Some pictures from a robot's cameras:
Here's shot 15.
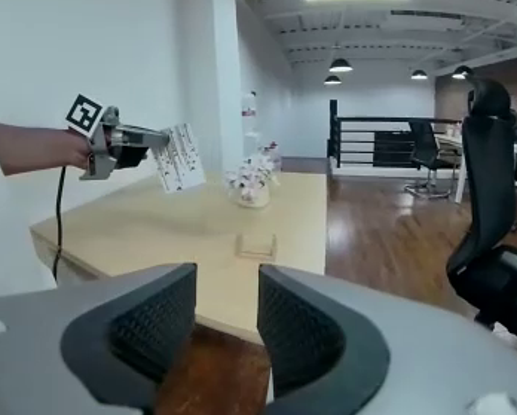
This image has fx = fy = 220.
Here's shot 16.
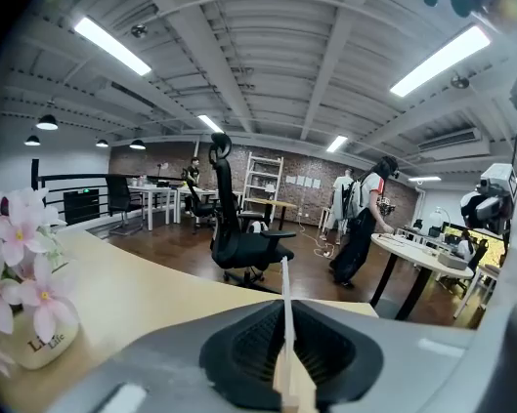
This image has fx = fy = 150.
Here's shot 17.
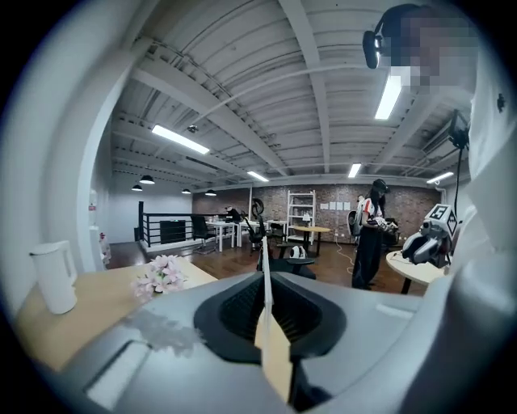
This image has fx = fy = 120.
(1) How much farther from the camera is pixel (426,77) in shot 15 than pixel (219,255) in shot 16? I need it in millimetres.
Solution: 3128 mm
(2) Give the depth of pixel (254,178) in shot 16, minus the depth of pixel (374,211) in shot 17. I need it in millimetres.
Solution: 3057 mm
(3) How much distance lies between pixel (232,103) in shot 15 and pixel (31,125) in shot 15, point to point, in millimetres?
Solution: 1417 mm
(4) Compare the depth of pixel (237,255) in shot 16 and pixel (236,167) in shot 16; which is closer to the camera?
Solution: pixel (237,255) in shot 16
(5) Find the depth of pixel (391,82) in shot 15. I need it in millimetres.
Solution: 4287 mm
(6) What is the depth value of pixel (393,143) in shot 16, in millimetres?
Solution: 2511 mm
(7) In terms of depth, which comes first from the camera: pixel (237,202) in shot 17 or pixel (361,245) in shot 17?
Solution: pixel (361,245) in shot 17
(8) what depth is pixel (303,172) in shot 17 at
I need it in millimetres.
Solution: 4353 mm
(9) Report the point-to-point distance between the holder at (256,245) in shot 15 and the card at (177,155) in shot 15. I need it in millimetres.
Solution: 303 mm
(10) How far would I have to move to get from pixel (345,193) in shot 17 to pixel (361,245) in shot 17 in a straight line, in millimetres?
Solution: 3055 mm
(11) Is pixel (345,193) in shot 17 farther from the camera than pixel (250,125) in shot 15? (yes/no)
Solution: yes
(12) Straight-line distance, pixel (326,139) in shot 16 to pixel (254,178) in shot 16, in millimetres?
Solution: 2300 mm
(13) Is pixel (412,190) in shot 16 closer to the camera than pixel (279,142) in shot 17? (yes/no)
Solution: no
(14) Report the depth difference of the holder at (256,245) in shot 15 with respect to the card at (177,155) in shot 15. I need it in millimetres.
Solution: 181 mm
